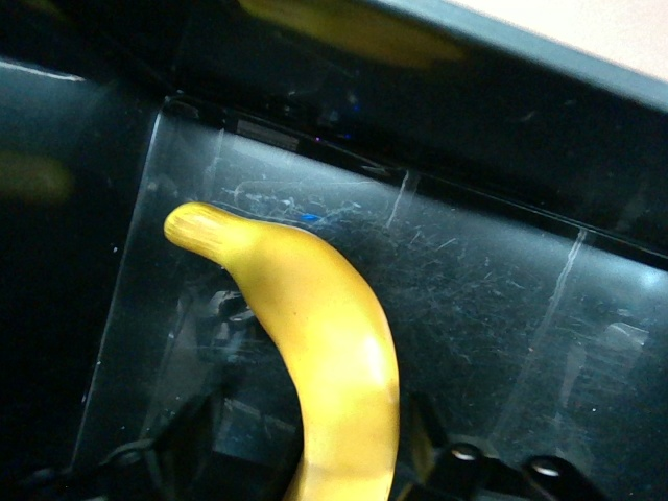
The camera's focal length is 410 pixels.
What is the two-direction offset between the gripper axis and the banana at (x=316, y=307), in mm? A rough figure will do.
Right: 4 mm; up: 50 mm
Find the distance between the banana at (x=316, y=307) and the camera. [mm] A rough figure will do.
123 mm
